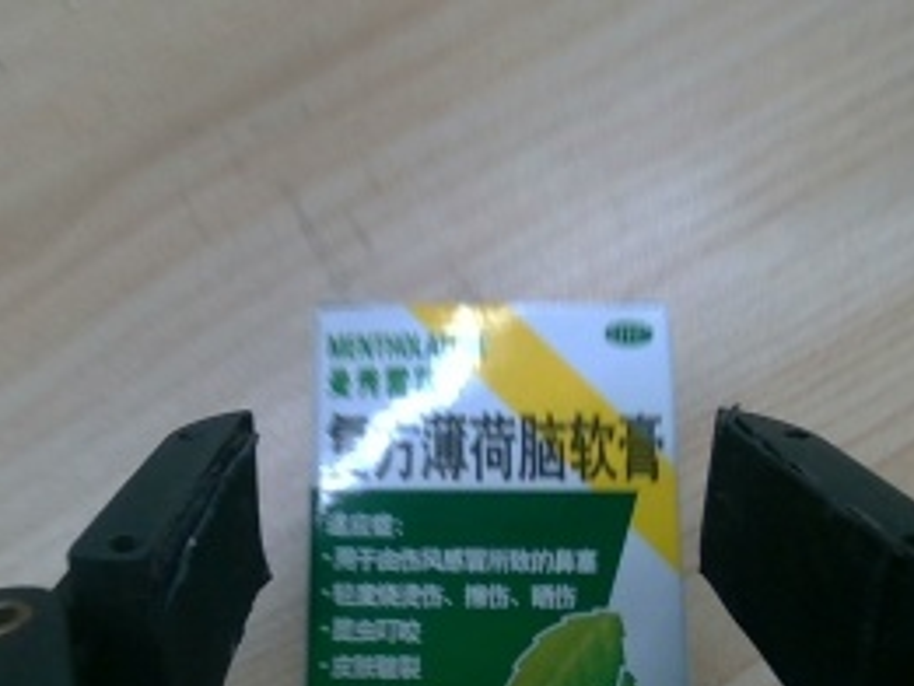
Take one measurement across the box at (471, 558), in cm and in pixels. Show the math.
True size: about 4.3 cm
Opposite edges: (313, 558), (677, 558)
Apparent size = 677 - 313 = 364 px
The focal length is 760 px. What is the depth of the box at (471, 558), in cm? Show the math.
Distance from the camera = focal length * true size / apparent size = 760 * 4.3 / 364 = 9.0 cm
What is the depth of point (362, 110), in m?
0.154
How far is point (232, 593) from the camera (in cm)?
8.7
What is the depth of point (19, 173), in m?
0.154
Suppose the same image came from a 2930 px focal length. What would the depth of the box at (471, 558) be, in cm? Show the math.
Distance from the camera = focal length * true size / apparent size = 2930 * 4.3 / 364 = 34.6 cm
